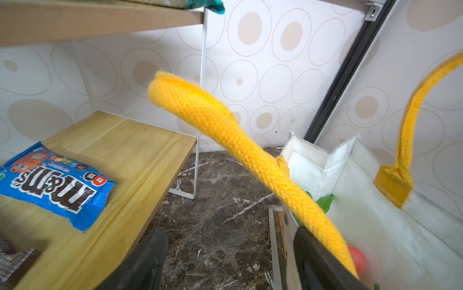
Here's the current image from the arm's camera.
the yellow woven fabric strap handle @ <394, 179> fingertip range (m): 0.218
